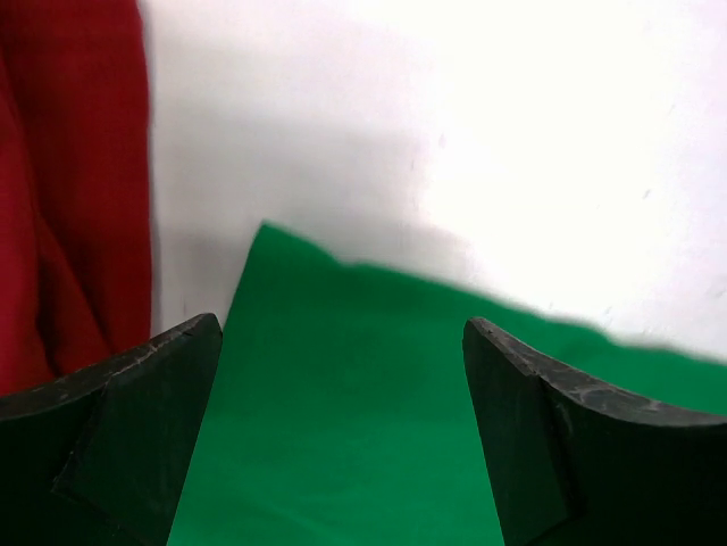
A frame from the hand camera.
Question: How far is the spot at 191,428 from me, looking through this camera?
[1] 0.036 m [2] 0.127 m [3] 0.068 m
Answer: 2

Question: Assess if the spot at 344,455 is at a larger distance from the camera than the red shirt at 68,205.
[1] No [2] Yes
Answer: 2

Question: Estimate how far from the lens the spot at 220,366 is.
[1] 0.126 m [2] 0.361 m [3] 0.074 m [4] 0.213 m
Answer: 4

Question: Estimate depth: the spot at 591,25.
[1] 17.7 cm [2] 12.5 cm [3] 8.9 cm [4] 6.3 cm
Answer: 1

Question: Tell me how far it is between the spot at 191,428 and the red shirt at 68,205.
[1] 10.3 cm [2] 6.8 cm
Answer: 1

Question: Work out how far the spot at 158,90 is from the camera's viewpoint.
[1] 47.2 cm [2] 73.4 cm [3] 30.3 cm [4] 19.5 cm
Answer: 4

